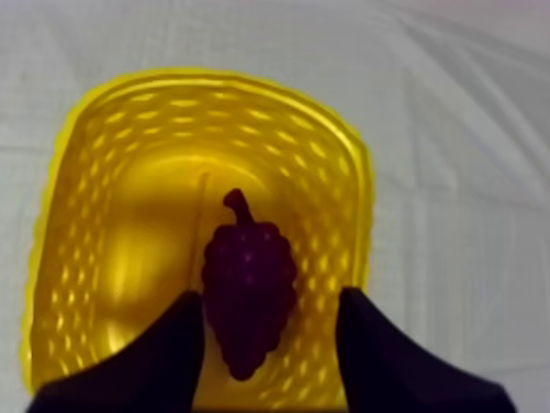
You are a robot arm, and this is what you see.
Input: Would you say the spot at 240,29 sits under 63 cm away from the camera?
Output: yes
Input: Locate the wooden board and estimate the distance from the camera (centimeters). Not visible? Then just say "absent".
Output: absent
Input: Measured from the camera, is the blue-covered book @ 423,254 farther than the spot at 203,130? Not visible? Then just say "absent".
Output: absent
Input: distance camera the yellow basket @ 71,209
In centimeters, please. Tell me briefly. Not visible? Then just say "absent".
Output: Estimated at 23.3 cm.
